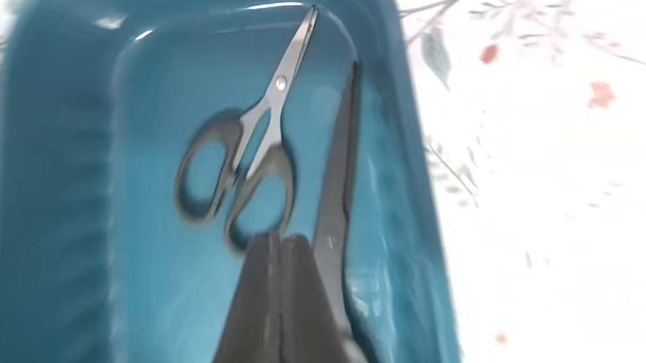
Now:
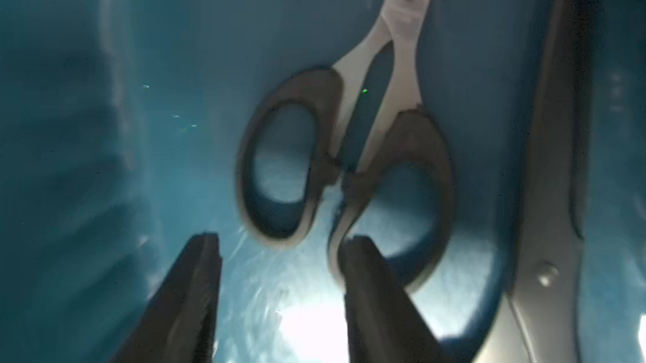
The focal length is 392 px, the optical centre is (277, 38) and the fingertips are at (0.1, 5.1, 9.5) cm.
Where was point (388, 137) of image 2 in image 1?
[264, 159]
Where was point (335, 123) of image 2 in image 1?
[237, 150]
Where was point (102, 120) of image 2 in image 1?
[102, 140]
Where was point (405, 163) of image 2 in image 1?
[271, 175]
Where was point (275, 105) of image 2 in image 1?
[205, 139]
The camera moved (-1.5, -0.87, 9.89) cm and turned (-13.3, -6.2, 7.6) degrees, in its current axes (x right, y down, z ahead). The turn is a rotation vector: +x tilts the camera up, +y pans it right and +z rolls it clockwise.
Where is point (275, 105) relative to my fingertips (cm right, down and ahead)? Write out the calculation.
Match in image 1: (205, 139)
Lens distortion: small, but non-square pixels can throw off triangulation
Depth ~ 12.3 cm
Right of the camera = (x - centre x) * depth / focal length = (275 - 277) * 12.3 / 392 = -0.1 cm
Down from the camera = (y - centre y) * depth / focal length = (105 - 38) * 12.3 / 392 = 2.1 cm
From the fingertips = (right, down, depth) - fingertips = (-0.1, 2.1, 12.3) - (0.1, 5.1, 9.5) = (-0.2, -3.0, 2.8) cm
Between the fingers? no
